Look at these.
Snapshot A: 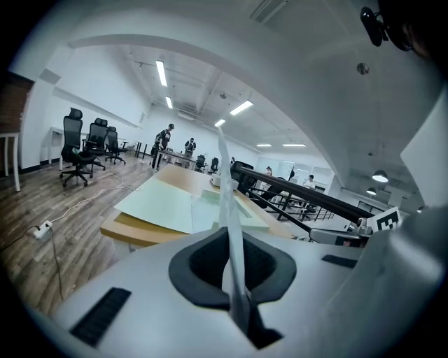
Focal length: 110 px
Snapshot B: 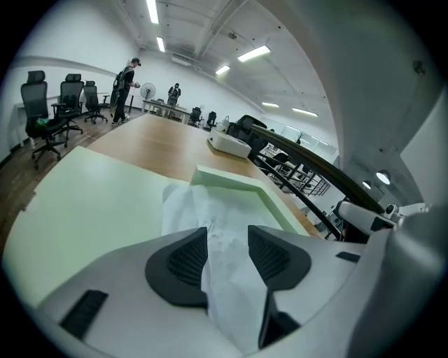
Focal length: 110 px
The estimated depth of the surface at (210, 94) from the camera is 4.2 metres.
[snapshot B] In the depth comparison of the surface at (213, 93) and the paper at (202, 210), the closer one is the paper at (202, 210).
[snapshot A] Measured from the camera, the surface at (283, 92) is 1.1 metres away.
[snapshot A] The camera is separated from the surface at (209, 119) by 5.3 metres.
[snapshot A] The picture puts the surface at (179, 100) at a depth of 4.1 metres.
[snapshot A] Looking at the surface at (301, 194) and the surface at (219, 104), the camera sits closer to the surface at (301, 194).
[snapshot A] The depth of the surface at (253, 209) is 0.7 metres.
